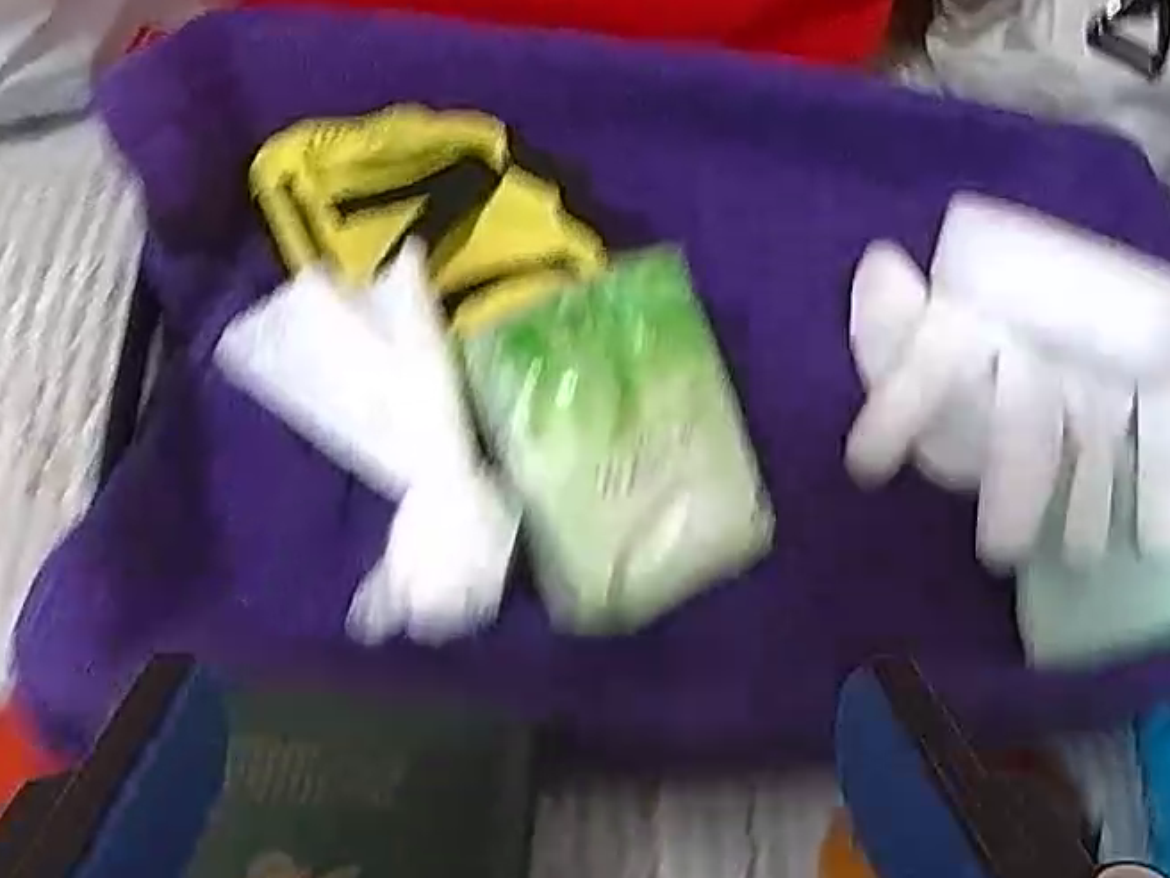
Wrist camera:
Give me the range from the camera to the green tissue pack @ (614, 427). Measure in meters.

0.241 meters

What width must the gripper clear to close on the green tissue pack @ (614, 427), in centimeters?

5.7 centimeters

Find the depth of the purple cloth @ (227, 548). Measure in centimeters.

25.4 centimeters

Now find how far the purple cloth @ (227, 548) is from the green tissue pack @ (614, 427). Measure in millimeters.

97 millimeters

